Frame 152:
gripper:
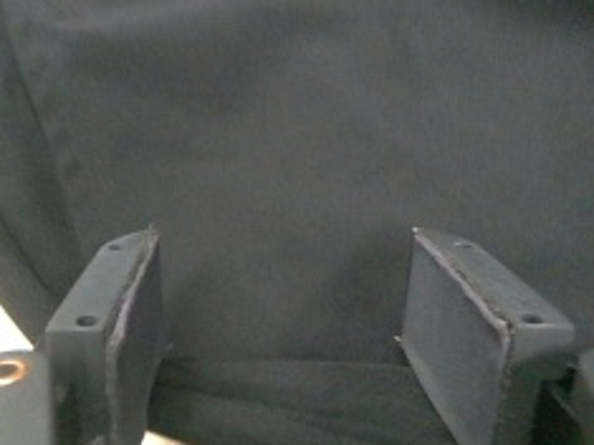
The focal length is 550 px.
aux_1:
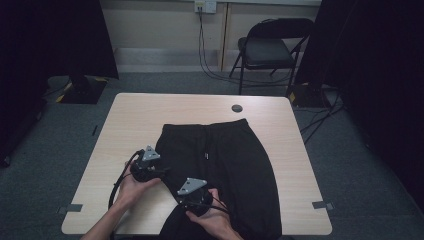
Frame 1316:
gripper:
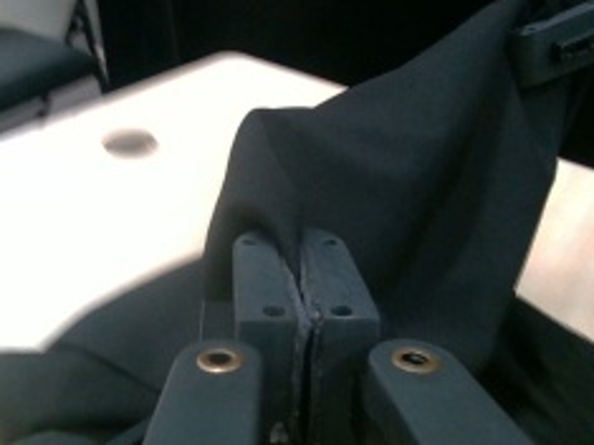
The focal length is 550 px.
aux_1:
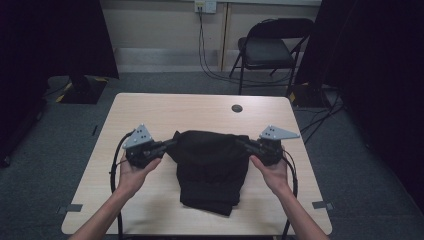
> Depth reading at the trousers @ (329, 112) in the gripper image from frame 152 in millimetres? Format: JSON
{"answer_mm": 134}
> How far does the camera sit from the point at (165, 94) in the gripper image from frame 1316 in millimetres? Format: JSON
{"answer_mm": 589}
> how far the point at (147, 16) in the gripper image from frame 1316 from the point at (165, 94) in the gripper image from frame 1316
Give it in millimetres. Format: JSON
{"answer_mm": 1061}
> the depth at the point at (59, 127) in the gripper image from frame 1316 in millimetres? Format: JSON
{"answer_mm": 506}
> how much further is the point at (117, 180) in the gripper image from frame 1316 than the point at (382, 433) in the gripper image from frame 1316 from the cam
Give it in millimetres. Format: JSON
{"answer_mm": 375}
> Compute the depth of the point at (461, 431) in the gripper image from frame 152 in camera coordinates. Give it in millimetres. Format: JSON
{"answer_mm": 81}
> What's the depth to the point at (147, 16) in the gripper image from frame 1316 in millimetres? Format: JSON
{"answer_mm": 1514}
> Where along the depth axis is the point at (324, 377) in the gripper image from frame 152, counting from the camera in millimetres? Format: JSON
{"answer_mm": 94}
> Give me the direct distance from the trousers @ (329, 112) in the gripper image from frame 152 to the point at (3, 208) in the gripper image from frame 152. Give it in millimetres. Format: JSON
{"answer_mm": 78}
